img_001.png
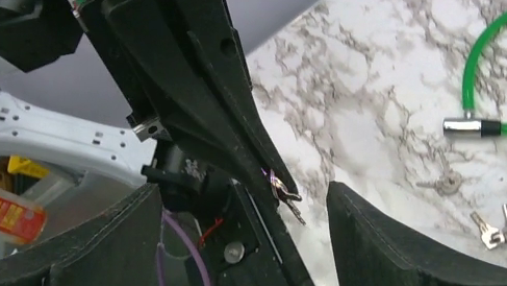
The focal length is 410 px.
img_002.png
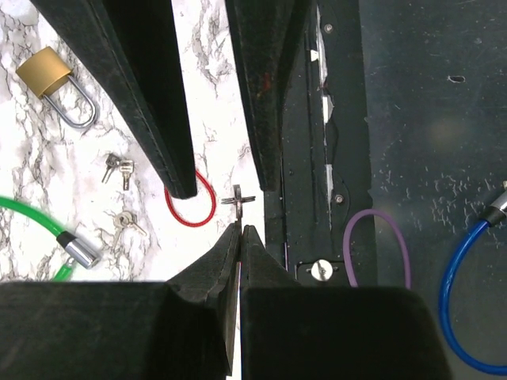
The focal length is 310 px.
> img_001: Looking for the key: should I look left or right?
right
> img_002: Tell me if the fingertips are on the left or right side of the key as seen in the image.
right
